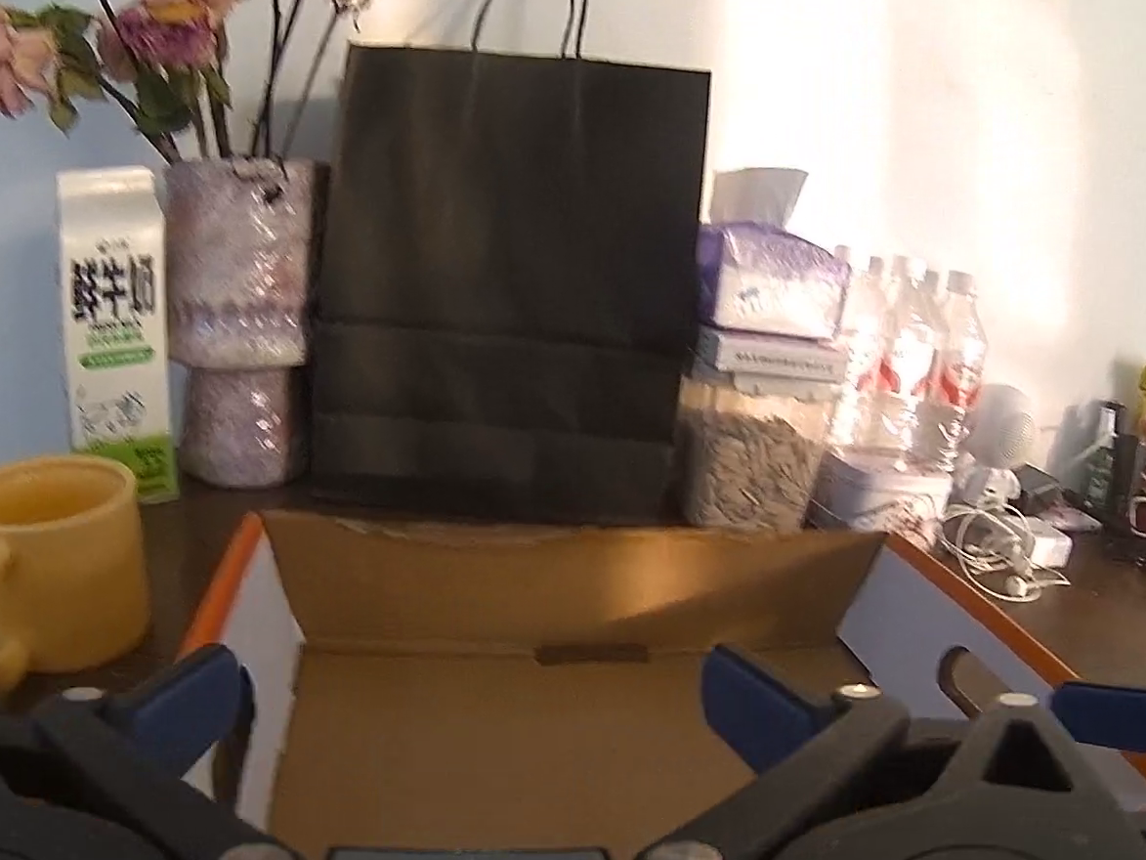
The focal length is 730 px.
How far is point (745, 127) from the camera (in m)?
0.533
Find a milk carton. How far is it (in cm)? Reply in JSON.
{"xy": [110, 217], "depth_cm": 41.8}
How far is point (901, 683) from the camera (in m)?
0.311
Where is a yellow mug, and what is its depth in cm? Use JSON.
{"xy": [45, 592], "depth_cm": 27.7}
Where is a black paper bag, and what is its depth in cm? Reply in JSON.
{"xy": [506, 319], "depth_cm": 48.8}
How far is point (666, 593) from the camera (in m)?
0.350
